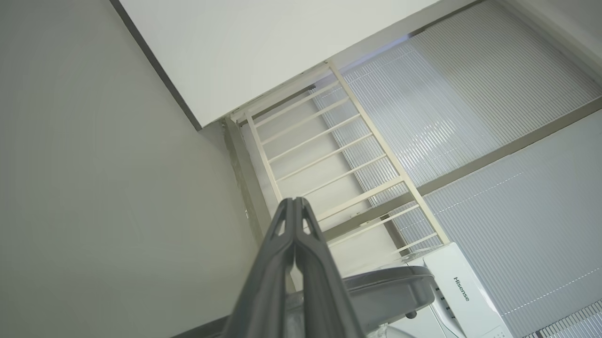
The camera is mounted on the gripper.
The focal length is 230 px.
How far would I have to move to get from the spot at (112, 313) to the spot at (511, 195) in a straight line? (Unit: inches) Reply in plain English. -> The Euclidean distance from the spot at (112, 313) to the spot at (511, 195) measures 70.1 in.
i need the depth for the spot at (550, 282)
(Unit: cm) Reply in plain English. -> The distance from the camera to the spot at (550, 282) is 104.9 cm.
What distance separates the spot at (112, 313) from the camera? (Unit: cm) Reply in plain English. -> Seen from the camera, the spot at (112, 313) lies at a depth of 52.5 cm.
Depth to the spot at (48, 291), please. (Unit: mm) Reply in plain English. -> In camera coordinates, the spot at (48, 291) has a depth of 434 mm.
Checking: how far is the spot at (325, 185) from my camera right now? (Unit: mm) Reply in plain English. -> The z-distance from the camera to the spot at (325, 185) is 1475 mm.
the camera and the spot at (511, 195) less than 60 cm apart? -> no
